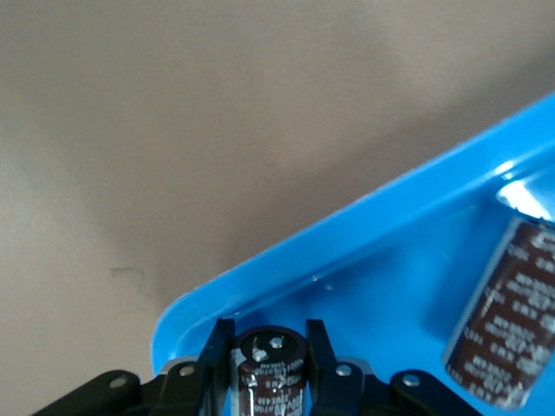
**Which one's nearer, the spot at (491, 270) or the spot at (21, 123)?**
the spot at (491, 270)

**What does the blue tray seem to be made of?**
Glossy plastic

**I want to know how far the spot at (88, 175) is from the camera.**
7.4 inches

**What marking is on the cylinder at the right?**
Rows of pale printed text

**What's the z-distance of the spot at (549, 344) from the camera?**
4.3 inches

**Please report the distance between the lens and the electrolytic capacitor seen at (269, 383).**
4.9 inches

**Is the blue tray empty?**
No, there is a dark cylinder with pale print in it.

